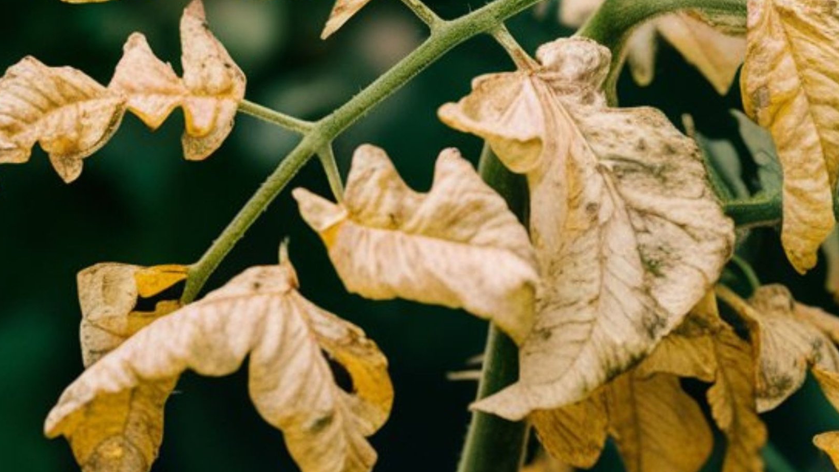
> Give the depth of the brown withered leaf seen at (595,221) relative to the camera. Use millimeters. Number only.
493
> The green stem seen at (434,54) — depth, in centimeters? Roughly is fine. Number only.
50
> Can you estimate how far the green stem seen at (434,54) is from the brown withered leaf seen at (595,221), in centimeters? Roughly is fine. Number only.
5
